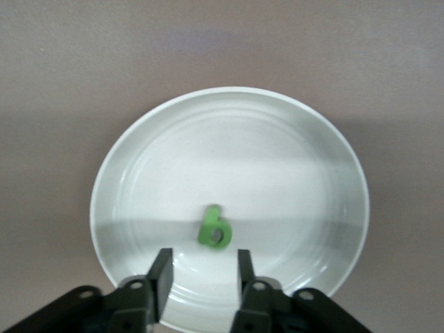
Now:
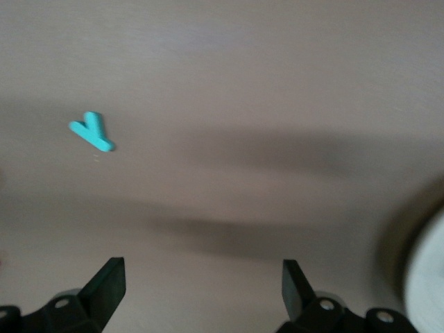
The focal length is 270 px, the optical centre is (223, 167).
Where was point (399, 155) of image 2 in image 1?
[64, 104]
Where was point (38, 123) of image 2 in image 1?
out of view
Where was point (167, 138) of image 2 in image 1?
out of view
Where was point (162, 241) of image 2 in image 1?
out of view
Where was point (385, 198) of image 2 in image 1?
[68, 155]
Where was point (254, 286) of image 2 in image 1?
out of view
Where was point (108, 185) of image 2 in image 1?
out of view
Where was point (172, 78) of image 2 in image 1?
out of view
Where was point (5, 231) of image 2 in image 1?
out of view
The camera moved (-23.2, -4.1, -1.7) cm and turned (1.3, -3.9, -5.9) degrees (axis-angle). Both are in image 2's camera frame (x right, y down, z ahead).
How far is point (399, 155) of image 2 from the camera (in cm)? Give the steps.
In image 1: (64, 104)
Lens distortion: small
Without the rotation = (64, 104) rotated by (-1.3, 3.9, 5.9) degrees = (95, 98)
Disparity in x = 95 − 399 = -304 px
Pixels from centre = 95 − 223 = -128 px
Depth = (focal length × move right − pixels from centre × move ahead) ÷ disparity = (270 × (-23.2) − (-128) × (-1.7)) ÷ (-304) = (-6264 − 217.6) ÷ (-304) = -6481.6 ÷ (-304) = 21.3 cm
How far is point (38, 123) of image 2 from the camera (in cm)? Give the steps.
In image 1: out of view, so can't triangulate
Depth by eye ≈ 22.0 cm
